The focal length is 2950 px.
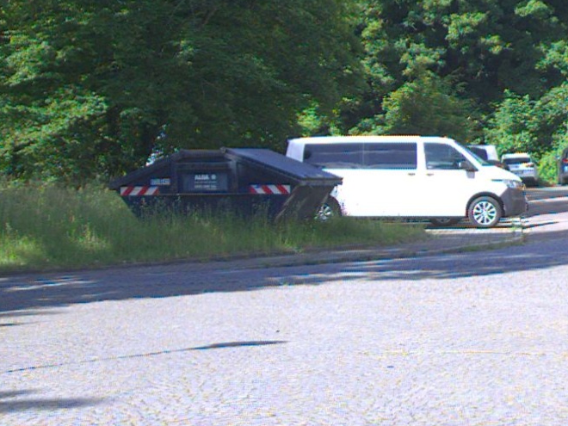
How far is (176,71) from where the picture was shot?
77.6m

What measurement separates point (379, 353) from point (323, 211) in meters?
25.7

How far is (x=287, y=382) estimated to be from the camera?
20501 millimetres

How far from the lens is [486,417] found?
17293mm

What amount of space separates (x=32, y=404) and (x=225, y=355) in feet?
11.3

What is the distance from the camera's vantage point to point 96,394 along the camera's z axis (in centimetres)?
2059

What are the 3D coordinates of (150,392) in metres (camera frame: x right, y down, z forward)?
(-0.91, 1.21, 20.26)

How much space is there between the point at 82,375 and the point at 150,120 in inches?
2279

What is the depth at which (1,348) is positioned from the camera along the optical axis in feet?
86.5

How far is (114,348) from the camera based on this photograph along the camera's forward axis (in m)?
25.5

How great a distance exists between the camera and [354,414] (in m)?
18.2

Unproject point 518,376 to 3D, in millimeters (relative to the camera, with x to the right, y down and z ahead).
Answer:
(1611, 1115, 20229)

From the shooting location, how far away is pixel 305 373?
69.6 feet

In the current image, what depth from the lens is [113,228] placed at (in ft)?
154

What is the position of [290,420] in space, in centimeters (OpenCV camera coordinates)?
(4, 124, 1780)
